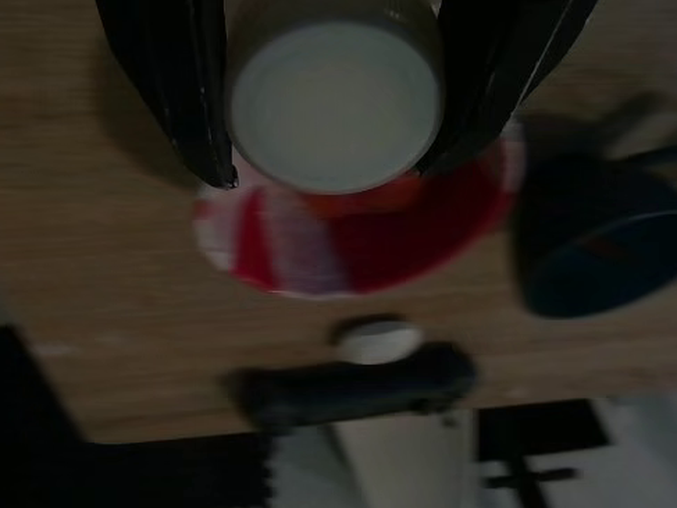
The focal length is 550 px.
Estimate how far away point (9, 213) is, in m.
0.321
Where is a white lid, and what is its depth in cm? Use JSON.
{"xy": [335, 103], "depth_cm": 8.4}
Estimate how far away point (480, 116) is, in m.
0.082
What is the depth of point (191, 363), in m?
0.496
